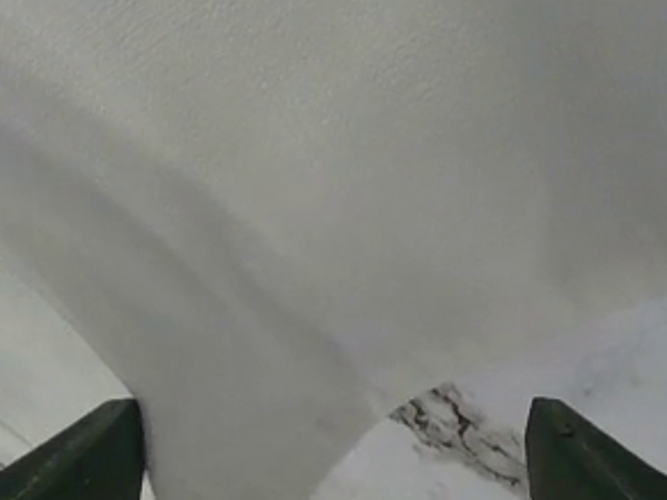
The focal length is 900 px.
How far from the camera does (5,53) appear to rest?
16.2 cm

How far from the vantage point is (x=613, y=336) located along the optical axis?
178 mm

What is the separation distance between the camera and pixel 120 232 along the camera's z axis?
0.586 feet

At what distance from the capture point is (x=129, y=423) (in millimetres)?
139

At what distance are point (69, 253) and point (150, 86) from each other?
4.3cm

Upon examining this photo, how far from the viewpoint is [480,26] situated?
14.6 cm

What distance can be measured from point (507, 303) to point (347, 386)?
0.132 ft

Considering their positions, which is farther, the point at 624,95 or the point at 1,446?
the point at 1,446

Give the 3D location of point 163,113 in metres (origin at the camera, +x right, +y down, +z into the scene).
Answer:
(-0.030, -0.024, 0.162)

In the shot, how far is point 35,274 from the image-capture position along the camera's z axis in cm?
18.9

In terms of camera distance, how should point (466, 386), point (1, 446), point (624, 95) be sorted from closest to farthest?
point (624, 95)
point (466, 386)
point (1, 446)

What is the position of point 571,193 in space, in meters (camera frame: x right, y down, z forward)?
(0.042, -0.010, 0.160)

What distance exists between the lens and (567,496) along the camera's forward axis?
0.116m

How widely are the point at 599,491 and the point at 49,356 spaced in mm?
140

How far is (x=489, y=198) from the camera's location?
16.2 cm

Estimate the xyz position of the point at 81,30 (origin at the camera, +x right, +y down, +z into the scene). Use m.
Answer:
(-0.043, -0.037, 0.157)

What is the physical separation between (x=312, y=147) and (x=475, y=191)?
3.0cm

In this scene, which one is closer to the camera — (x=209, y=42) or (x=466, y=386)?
(x=209, y=42)

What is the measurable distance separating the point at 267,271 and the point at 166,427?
53 millimetres

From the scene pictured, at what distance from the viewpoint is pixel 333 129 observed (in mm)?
159

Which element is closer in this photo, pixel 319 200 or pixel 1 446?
pixel 319 200

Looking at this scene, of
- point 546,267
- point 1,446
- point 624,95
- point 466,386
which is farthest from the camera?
point 1,446
